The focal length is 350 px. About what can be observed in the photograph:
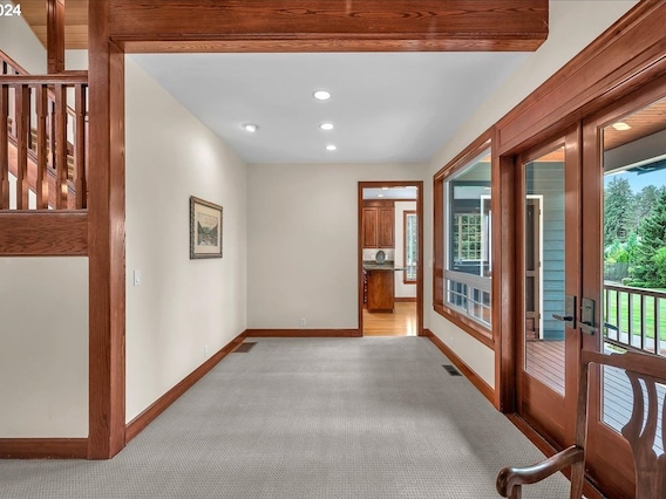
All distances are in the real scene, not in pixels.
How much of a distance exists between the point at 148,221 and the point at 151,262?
31 cm

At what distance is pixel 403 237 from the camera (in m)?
8.80

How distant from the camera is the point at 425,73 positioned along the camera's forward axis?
256 cm

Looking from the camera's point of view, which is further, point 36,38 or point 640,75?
point 36,38

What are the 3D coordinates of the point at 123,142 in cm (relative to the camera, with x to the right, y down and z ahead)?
(-139, -71, 237)

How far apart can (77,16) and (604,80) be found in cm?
407

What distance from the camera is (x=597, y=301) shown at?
75.1 inches

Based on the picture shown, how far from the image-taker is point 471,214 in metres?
3.94

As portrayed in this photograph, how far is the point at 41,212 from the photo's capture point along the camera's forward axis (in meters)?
2.22

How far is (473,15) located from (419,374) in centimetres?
311

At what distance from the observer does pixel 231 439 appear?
240 centimetres

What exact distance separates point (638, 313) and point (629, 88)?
1084 millimetres

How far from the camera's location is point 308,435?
96.0 inches

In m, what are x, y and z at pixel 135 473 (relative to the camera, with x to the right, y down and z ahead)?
(-1.14, 1.29, 2.05)

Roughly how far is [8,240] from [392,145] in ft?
12.2

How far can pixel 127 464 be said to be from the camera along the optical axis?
84.1 inches

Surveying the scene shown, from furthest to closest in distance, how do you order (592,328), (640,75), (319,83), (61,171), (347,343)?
(347,343)
(319,83)
(61,171)
(592,328)
(640,75)

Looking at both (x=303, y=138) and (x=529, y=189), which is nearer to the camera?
(x=529, y=189)

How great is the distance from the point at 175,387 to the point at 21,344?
117 cm

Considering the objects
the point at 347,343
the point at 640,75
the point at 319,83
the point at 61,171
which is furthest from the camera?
the point at 347,343

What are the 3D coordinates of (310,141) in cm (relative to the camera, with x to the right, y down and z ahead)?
(-27, -130, 421)

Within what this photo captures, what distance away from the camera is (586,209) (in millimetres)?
1994

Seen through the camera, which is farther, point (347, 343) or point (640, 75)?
point (347, 343)
